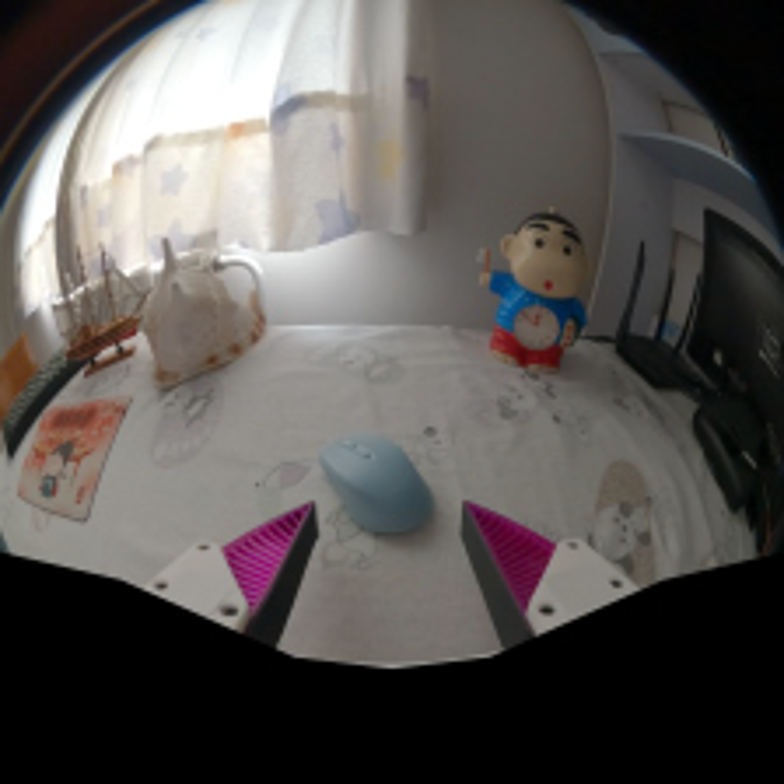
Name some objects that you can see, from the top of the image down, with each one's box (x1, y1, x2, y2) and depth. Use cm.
1. cartoon boy figurine: [480, 206, 588, 371]; 35.5 cm
2. blue computer mouse: [318, 434, 434, 532]; 20.7 cm

